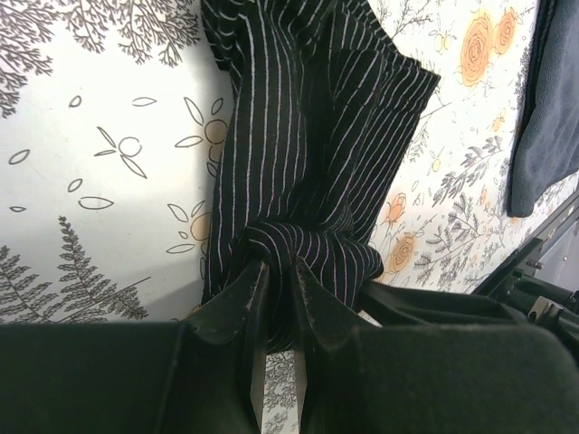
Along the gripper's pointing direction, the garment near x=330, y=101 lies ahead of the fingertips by 4.1 cm.
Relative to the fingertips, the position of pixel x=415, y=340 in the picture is lower.
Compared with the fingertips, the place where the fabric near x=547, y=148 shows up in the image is higher.
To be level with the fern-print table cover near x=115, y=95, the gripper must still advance 1.5 cm.
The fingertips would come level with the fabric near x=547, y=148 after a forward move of 19.5 cm.
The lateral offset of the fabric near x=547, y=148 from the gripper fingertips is 26.1 cm right.
